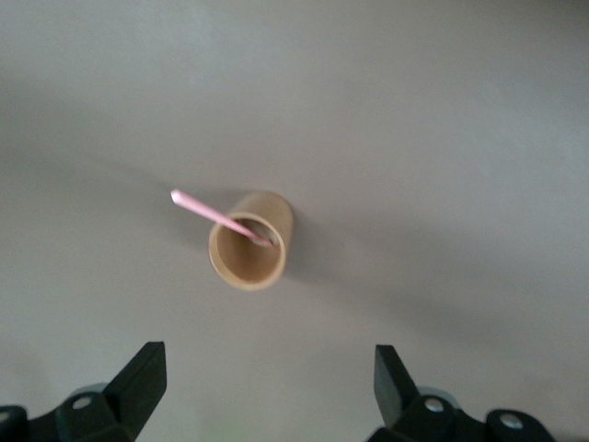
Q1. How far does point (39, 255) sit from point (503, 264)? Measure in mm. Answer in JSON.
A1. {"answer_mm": 663}

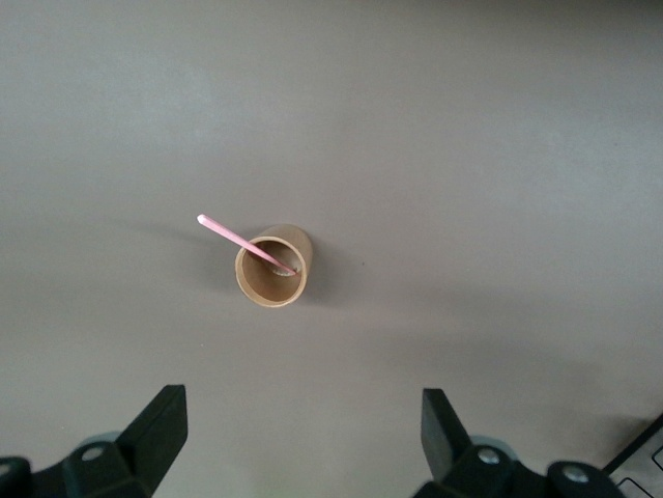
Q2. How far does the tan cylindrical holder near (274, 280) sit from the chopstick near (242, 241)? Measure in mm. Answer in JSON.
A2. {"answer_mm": 126}

